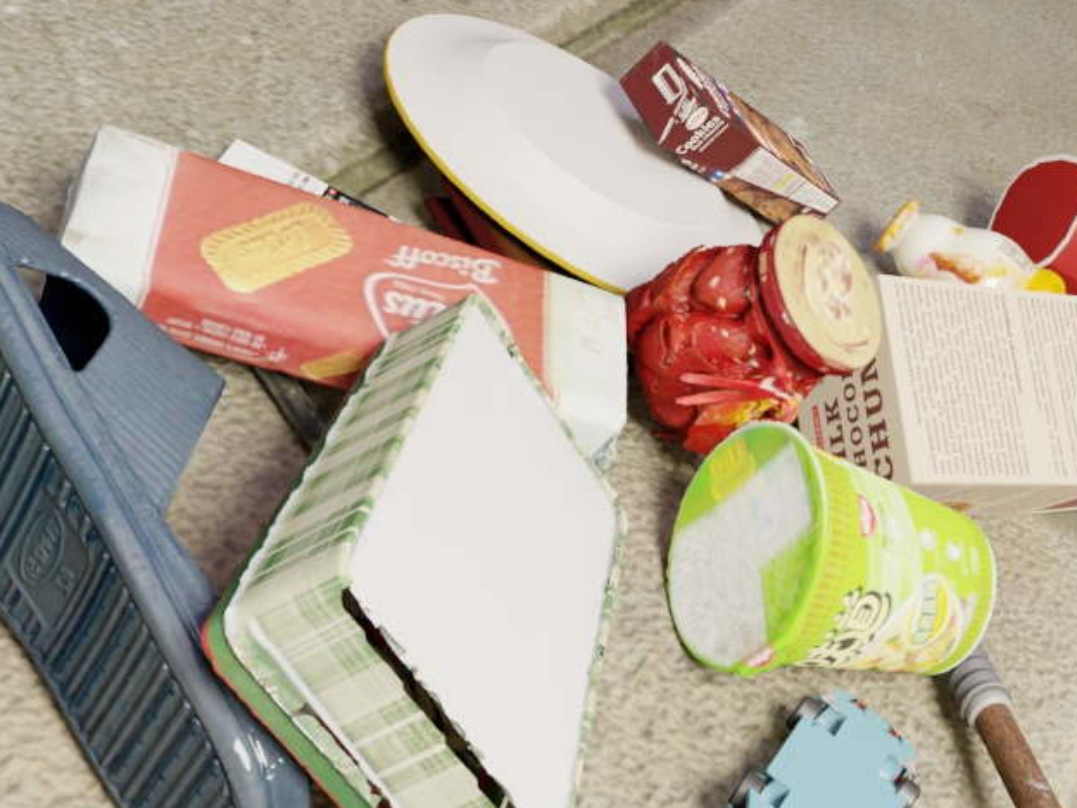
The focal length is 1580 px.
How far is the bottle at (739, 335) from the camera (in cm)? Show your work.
Edges: (634, 373), (875, 281)
True span ≈ 11.2 cm
Span in pixels = √((875 - 634)² + (373 - 281)²) = 258 px
Distance = focal length × true span / span in pixels = 1580 × 11.2 / 258 = 68.6 cm
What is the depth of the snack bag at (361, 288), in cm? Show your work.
Edges: (66, 211), (627, 392)
True span ≈ 23.1 cm
Span in pixels = √((627 - 66)² + (392 - 211)²) = 589 px
Distance = focal length × true span / span in pixels = 1580 × 23.1 / 589 = 62.0 cm
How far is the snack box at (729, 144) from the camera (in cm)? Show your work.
Edges: (630, 69), (824, 217)
True span ≈ 13.2 cm
Span in pixels = √((824 - 630)² + (217 - 69)²) = 244 px
Distance = focal length × true span / span in pixels = 1580 × 13.2 / 244 = 85.5 cm
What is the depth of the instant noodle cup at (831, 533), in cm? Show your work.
Edges: (665, 564), (995, 564)
True span ≈ 13.4 cm
Span in pixels = 995 - 665 = 330 px
Distance = focal length × true span / span in pixels = 1580 × 13.4 / 330 = 64.2 cm
